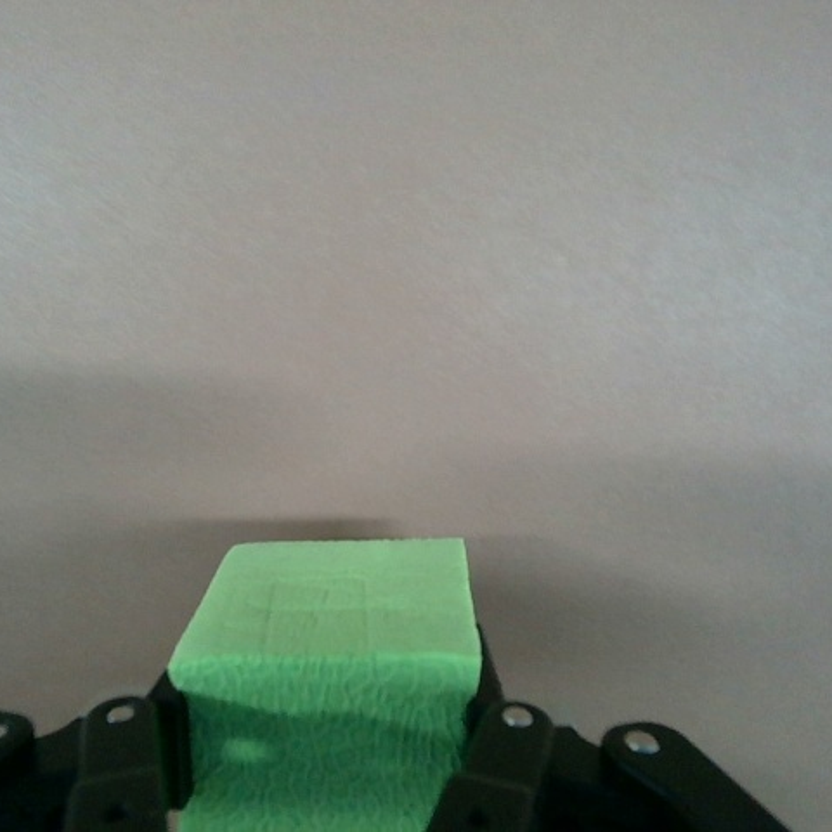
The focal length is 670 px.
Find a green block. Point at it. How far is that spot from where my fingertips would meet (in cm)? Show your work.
Where the fingertips would meet: at (339, 677), depth ≈ 16.4 cm
Green block: at (325, 663), depth ≈ 12.1 cm
Ahead = object depth − fingertip depth = 12.1 − 16.4 = -4.3 cm
Right of the fingertips ≈ 0.0 cm
Down from the fingertips ≈ -1.9 cm
Total distance = √(ahead² + right² + down²) = √((-4.3)² + 0.0² + (-1.9)²) = 4.7 cm
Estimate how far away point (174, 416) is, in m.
0.211
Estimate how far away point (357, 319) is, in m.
0.209
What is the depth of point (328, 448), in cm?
21.3
